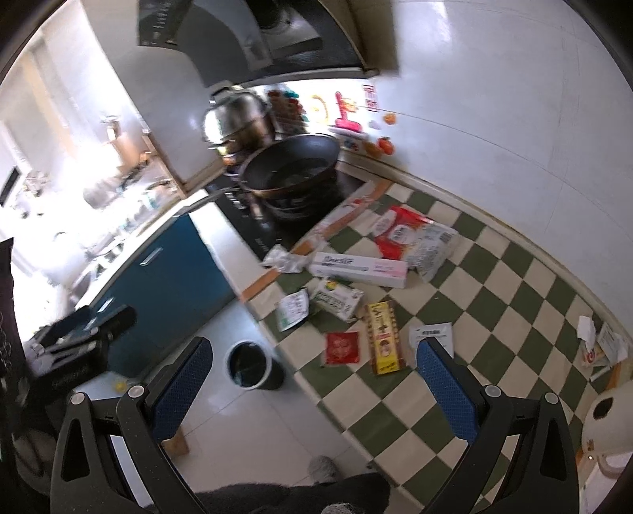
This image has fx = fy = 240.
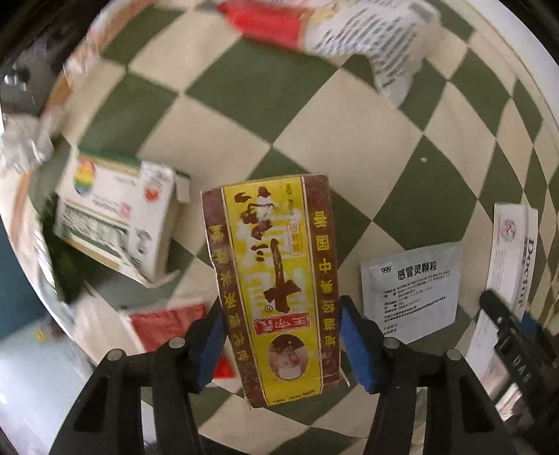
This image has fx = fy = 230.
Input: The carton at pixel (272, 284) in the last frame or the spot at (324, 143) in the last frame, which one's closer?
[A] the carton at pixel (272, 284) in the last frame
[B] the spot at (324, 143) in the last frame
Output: [A] the carton at pixel (272, 284) in the last frame
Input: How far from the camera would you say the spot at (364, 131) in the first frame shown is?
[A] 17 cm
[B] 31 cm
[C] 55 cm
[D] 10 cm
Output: [C] 55 cm
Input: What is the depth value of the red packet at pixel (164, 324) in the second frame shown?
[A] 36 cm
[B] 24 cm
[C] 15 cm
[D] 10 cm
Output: [C] 15 cm
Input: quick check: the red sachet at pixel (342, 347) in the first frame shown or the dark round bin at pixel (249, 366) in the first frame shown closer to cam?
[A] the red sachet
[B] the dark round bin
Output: [A] the red sachet
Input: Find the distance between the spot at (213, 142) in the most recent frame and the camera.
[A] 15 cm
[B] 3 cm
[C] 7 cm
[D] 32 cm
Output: [A] 15 cm
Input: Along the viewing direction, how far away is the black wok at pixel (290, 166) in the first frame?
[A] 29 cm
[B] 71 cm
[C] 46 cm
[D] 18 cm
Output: [B] 71 cm
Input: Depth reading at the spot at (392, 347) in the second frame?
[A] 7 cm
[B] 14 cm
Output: [A] 7 cm
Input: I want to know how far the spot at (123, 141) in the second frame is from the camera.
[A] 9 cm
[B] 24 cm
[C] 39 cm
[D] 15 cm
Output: [D] 15 cm
